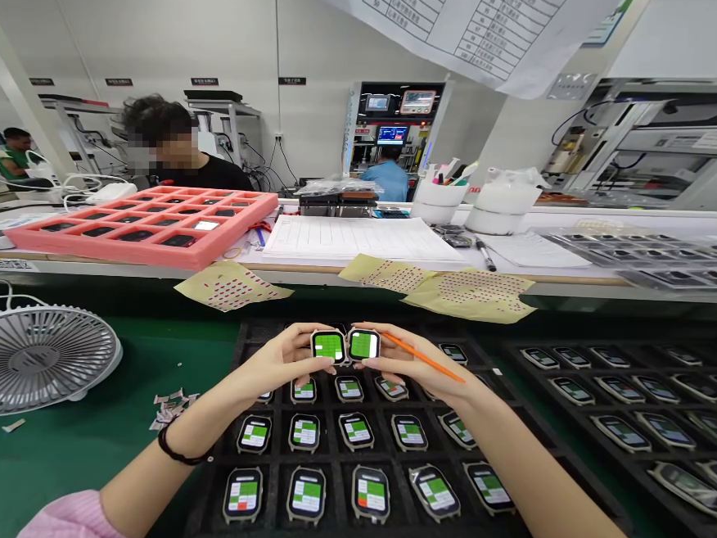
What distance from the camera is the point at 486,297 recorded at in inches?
17.42

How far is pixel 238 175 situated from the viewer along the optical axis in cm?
103.1

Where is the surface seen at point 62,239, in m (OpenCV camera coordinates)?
(-0.404, -0.053, 0.281)

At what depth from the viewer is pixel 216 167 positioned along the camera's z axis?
983mm

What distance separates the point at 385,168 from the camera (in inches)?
92.29

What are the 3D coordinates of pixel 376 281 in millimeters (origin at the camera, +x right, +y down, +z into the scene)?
(23, 23, 395)

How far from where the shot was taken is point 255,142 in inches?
105.16

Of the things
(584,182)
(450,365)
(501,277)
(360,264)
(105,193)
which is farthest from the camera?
(584,182)

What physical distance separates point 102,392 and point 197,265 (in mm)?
322

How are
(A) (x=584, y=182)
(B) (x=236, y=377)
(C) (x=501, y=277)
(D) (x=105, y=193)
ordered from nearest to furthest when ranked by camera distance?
(B) (x=236, y=377) < (C) (x=501, y=277) < (D) (x=105, y=193) < (A) (x=584, y=182)

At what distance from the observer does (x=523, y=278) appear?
1.386ft

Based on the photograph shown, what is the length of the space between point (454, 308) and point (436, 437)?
0.750ft

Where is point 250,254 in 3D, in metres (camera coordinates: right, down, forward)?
(-0.161, -0.028, 0.365)

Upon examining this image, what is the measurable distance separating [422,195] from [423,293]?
29.3 centimetres

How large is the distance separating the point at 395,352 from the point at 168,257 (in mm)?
327

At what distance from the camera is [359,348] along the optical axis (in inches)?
12.20

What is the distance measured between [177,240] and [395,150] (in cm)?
245.8

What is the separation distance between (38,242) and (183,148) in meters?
0.98

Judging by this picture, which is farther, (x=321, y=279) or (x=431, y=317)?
(x=431, y=317)

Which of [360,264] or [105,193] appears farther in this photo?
[105,193]

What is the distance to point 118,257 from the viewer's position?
0.984 ft

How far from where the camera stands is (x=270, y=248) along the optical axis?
0.39 metres

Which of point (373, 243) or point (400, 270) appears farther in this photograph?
point (373, 243)
